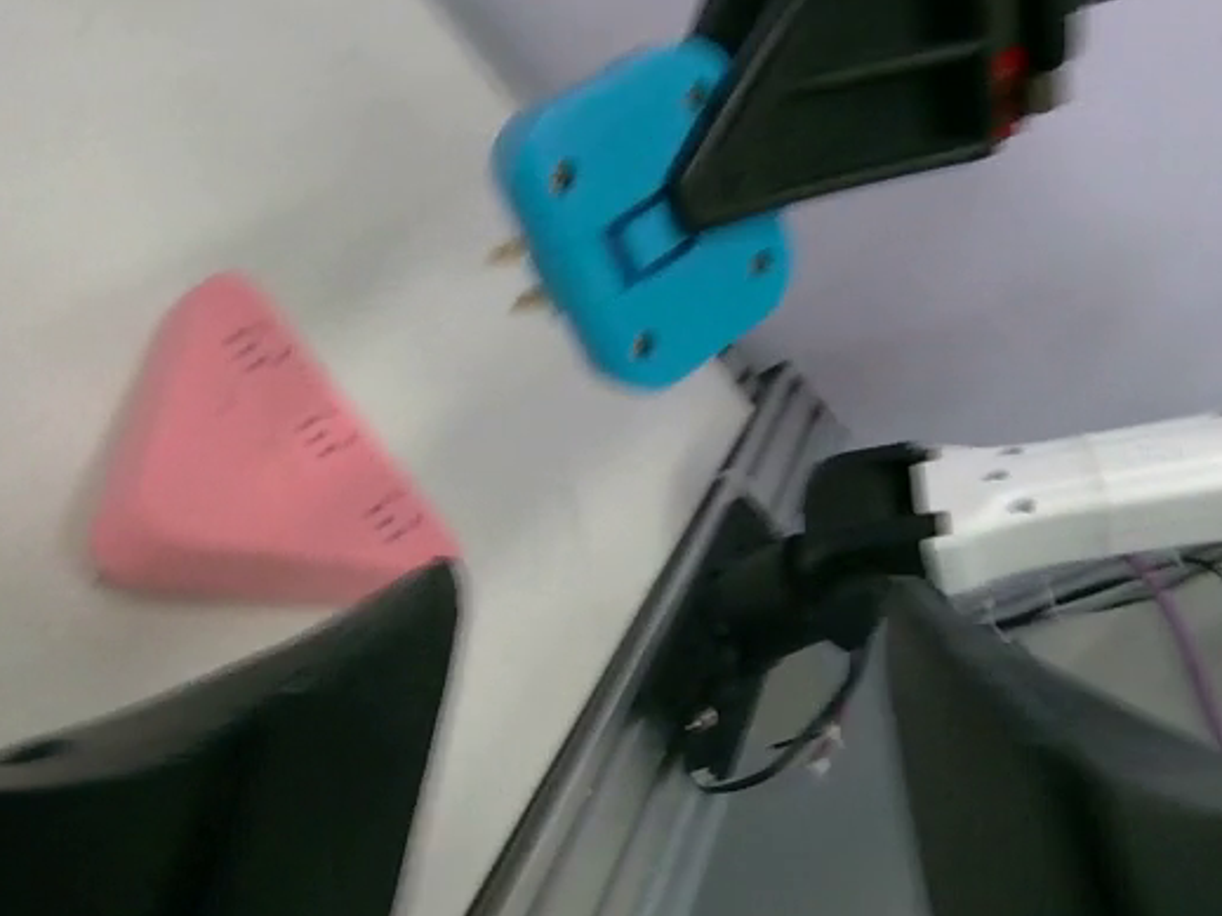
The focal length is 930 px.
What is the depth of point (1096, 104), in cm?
60.7
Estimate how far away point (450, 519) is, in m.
0.434
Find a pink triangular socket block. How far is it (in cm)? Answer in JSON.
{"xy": [255, 488], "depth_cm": 32.2}
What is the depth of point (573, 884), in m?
0.397
